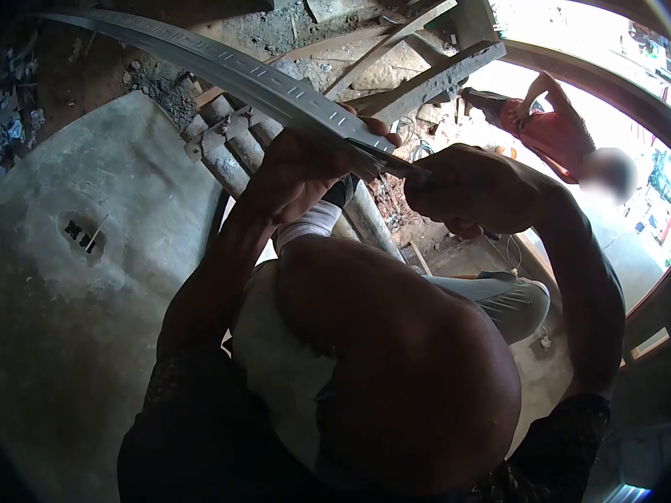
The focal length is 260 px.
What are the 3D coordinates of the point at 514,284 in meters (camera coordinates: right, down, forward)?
(0.315, 0.060, 0.371)

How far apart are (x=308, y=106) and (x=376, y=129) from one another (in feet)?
0.22

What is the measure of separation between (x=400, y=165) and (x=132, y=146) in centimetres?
139.6

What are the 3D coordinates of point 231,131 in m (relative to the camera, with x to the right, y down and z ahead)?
(-0.163, -0.185, 0.347)

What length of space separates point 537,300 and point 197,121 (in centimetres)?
63.9

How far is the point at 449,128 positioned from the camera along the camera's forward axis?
195.1 centimetres

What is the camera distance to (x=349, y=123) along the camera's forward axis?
0.21 metres

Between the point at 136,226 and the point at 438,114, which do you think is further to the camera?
the point at 438,114

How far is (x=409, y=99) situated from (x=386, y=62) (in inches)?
56.41

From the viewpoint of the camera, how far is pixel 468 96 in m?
1.33

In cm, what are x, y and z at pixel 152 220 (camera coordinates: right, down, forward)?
(-84.8, -13.9, 96.8)

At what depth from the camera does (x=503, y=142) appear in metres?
2.14

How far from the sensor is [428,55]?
0.54 meters

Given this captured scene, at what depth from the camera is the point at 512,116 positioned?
1036mm

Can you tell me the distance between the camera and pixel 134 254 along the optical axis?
0.81m

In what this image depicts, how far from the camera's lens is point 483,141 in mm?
2112

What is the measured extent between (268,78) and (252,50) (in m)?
1.58

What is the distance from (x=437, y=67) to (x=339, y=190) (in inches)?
15.33

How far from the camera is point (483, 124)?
195.8 centimetres
